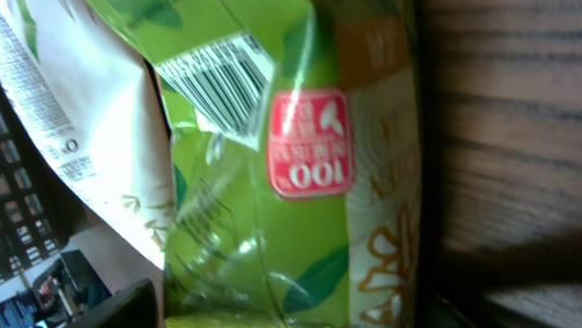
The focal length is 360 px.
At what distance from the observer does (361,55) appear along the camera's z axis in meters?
0.062

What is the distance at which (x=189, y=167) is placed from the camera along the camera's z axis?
8.7 centimetres

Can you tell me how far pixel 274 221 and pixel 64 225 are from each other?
0.530 meters

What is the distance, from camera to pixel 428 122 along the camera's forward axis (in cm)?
8.3

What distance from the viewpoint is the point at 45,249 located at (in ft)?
1.553

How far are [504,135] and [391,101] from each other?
0.025 meters

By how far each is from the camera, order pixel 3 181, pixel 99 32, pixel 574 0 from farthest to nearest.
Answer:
pixel 3 181 > pixel 99 32 > pixel 574 0

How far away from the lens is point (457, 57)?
7.3 centimetres

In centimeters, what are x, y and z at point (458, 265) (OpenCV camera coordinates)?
(4.2, 2.5, 8.9)

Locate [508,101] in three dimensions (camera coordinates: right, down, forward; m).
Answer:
(0.042, -0.012, 0.069)

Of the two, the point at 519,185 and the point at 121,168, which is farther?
the point at 121,168

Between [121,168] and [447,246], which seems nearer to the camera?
[447,246]

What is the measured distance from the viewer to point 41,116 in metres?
0.159

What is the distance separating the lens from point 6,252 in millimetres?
439

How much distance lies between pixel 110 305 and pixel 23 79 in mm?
128

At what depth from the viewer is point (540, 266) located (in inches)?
2.93

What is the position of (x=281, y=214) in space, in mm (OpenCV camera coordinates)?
(-2, 10, 70)

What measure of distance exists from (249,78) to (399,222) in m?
0.042

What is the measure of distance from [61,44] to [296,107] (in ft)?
0.454

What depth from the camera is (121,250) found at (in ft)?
1.248

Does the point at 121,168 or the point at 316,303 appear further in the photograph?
the point at 121,168

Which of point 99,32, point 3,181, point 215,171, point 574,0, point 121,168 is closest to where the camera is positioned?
point 574,0

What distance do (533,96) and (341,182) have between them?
3.9cm
